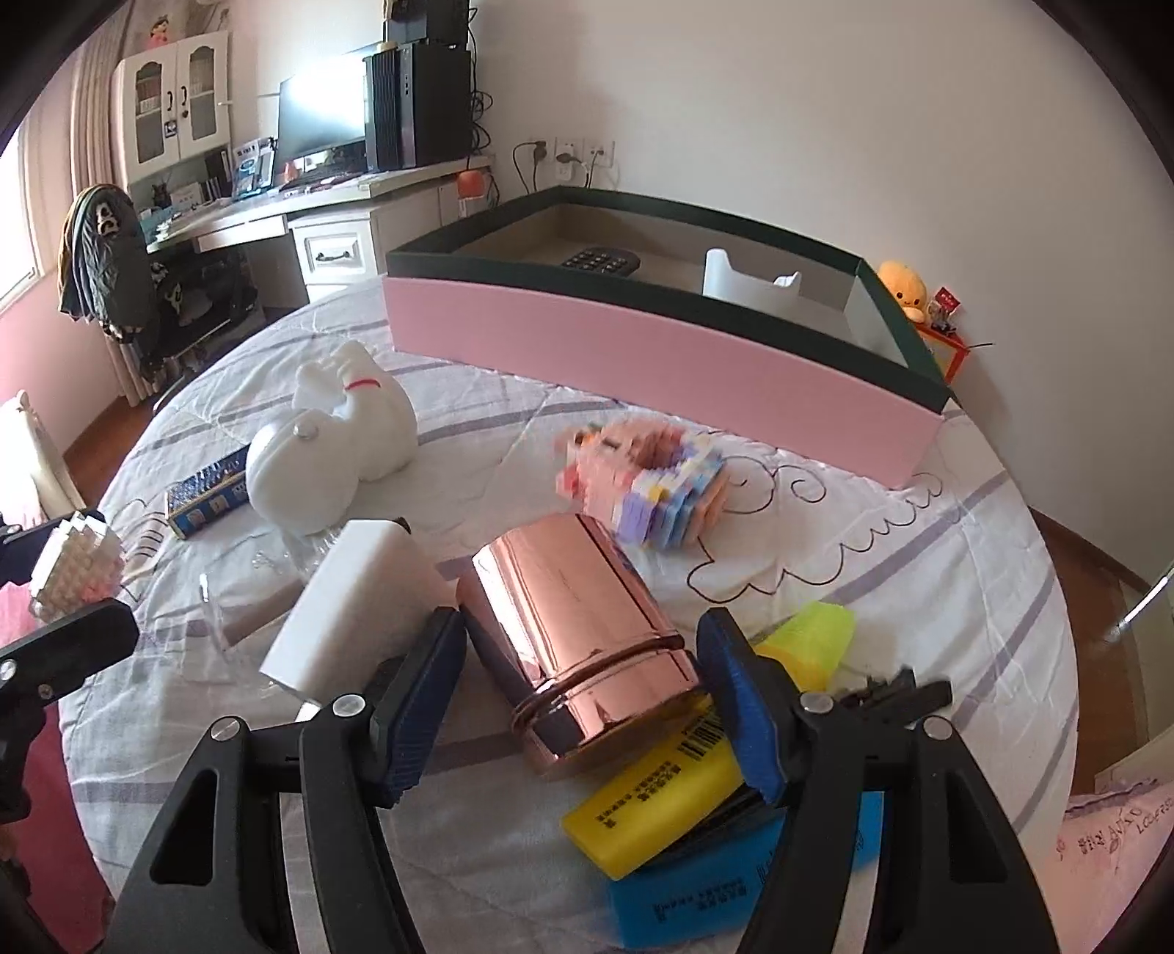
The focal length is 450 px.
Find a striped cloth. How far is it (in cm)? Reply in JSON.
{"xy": [943, 571], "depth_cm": 14.5}
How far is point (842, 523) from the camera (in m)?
0.162
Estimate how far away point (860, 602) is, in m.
0.136
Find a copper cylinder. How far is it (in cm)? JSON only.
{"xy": [593, 667], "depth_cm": 8.5}
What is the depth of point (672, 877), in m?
0.076
